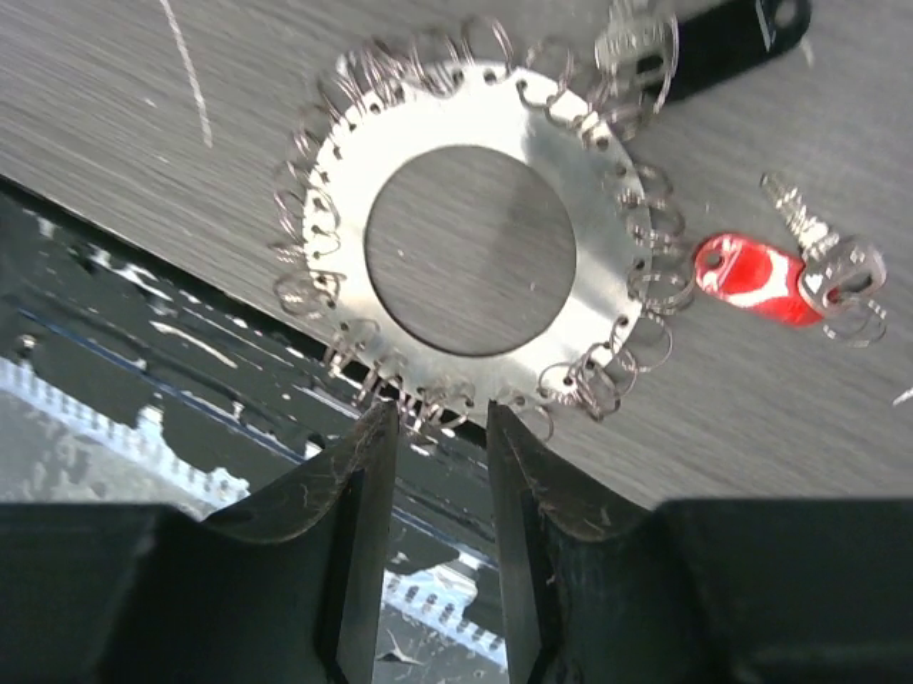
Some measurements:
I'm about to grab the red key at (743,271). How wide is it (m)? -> about 0.02 metres
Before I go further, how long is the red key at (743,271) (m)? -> about 0.04 metres
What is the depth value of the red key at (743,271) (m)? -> about 0.19 metres
